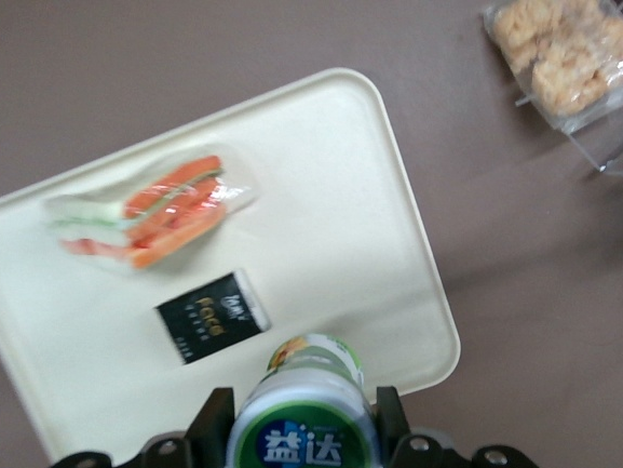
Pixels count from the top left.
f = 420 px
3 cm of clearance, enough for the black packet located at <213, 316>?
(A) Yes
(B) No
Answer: B
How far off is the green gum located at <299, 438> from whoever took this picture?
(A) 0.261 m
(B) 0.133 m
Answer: B
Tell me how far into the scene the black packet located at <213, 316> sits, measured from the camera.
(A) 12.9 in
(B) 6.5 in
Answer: A
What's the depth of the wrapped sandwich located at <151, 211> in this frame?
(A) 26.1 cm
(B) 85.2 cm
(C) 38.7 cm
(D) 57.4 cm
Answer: A
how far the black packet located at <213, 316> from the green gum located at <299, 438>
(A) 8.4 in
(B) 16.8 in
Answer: A
